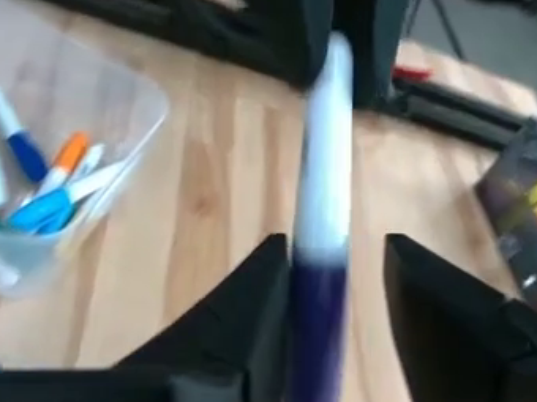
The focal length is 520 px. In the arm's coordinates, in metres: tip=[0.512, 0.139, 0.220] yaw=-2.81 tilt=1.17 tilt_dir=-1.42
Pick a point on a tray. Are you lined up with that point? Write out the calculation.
Tray: pixel (138, 93)
Spot straight below the gripper: below the image
Error right in the image ≈ -0.070 m
Error up in the image ≈ 0.288 m
Image right, in the arm's axes = (cos(yaw), sin(yaw)) = (cos(-2.81), sin(-2.81)) = (-0.946, -0.326)
Image up, in the arm's axes = (-sin(yaw), cos(yaw)) = (0.326, -0.946)
Move = error right · image right + error up · image up = -0.070 · (-0.946, -0.326) + 0.288 · (0.326, -0.946) = (0.160, -0.250) m
Target = tip + move = (0.512, 0.139) + (0.160, -0.250) = (0.672, -0.111) m
Distance to move = √(0.160² + (-0.250)²) = 0.297 m
Lined up (within 0.02 m)? 0.297 ≥ 0.02, so no
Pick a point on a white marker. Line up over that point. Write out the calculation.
White marker: pixel (326, 164)
Spot straight below the gripper: below the image
Error right in the image ≈ -0.013 m
Error up in the image ≈ 0.010 m
Image right, in the arm's axes = (cos(yaw), sin(yaw)) = (cos(-2.81), sin(-2.81)) = (-0.946, -0.326)
Image up, in the arm's axes = (-sin(yaw), cos(yaw)) = (0.326, -0.946)
Move = error right · image right + error up · image up = -0.013 · (-0.946, -0.326) + 0.010 · (0.326, -0.946) = (0.016, -0.005) m
Target = tip + move = (0.512, 0.139) + (0.016, -0.005) = (0.528, 0.134) m
Distance to move = √(0.016² + (-0.005)²) = 0.017 m
Lined up already (within 0.02 m)? 0.017 < 0.02, so yes
